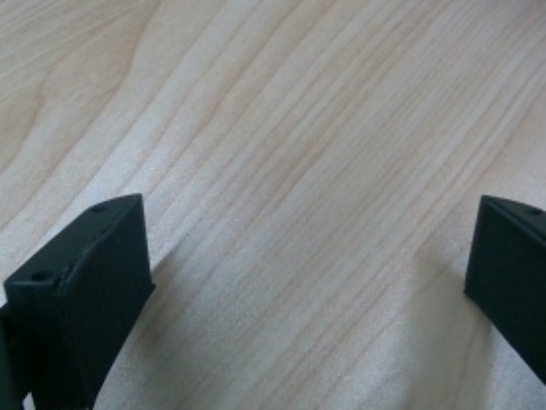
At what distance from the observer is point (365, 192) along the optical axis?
4.61 inches

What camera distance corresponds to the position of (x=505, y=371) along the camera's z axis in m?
0.096

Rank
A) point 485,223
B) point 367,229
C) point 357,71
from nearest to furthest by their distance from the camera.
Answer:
point 485,223 → point 367,229 → point 357,71

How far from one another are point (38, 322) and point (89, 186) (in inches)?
2.60

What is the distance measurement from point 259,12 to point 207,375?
119 mm

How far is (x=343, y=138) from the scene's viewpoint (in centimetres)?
12.5

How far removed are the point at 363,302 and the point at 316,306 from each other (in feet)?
0.038

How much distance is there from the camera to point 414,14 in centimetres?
15.0

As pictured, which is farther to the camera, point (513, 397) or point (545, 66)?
point (545, 66)

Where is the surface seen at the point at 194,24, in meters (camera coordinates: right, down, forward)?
(-0.027, -0.061, 0.147)

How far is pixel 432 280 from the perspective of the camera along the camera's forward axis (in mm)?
105

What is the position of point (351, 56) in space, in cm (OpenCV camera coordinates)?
(2.6, -4.8, 14.0)

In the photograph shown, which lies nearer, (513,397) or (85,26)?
(513,397)

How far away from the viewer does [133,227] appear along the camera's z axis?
0.264 feet

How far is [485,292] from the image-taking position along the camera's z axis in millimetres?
91

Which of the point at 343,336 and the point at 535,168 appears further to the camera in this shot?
the point at 535,168

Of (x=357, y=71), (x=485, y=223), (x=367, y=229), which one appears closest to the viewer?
(x=485, y=223)

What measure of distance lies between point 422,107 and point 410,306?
0.062 meters

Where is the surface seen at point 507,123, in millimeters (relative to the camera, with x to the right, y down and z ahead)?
(70, -25, 128)

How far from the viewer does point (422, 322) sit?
101mm

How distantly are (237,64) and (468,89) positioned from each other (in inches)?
2.88

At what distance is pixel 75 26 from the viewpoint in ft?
0.482

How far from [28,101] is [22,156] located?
0.021 m
